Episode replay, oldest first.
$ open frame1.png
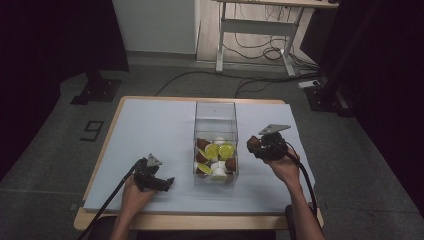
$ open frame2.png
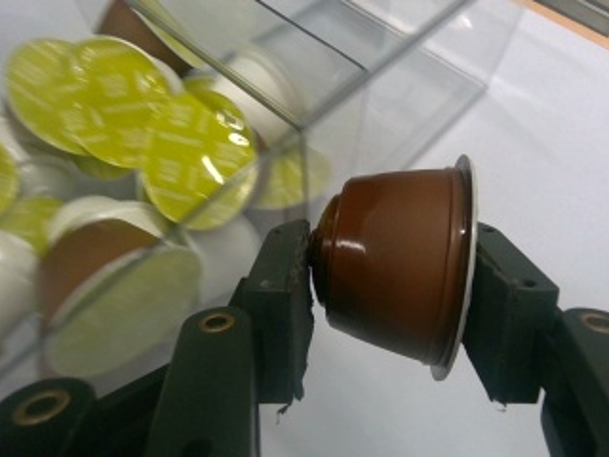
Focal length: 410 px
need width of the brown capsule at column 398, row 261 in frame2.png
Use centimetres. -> Roughly 4 cm.
